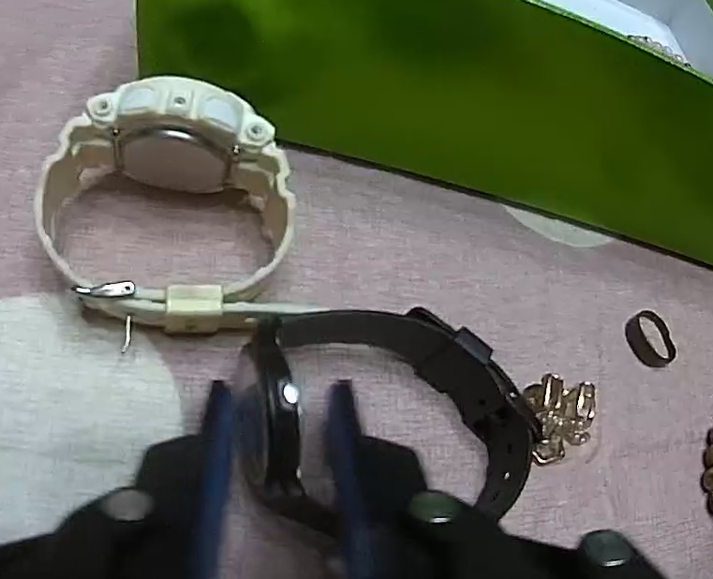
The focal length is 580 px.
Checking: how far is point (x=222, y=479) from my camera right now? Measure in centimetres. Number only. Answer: 9.0
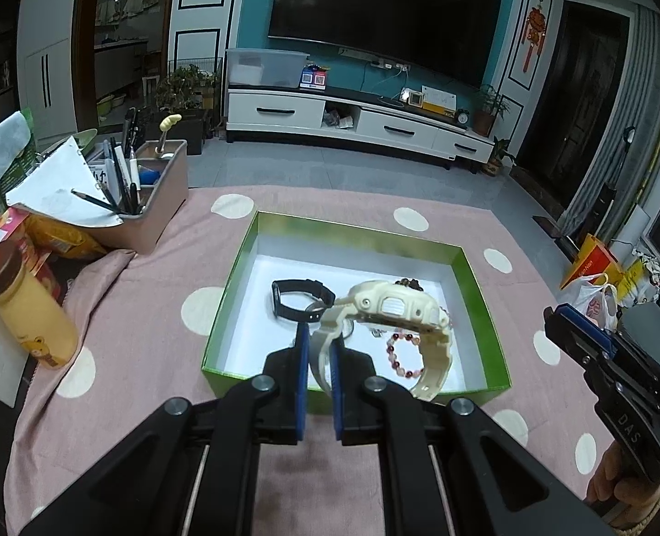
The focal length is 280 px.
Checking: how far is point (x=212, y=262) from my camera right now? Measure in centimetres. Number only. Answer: 35.1
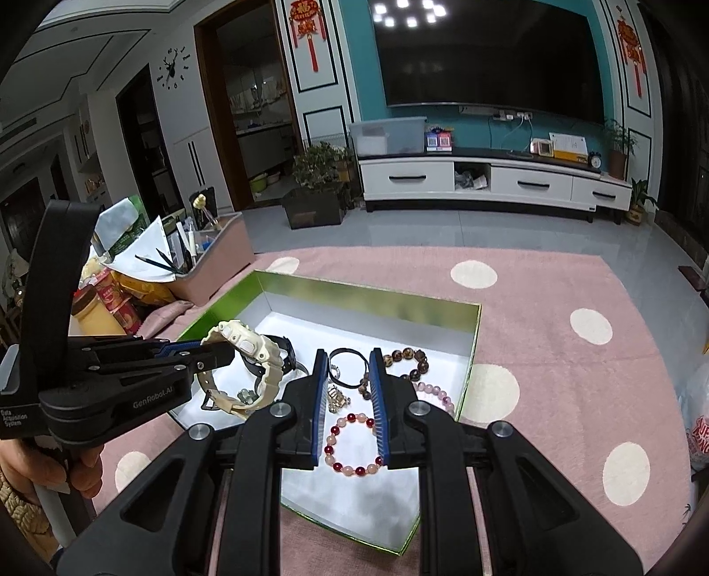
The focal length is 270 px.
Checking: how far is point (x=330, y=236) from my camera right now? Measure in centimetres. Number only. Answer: 165.1
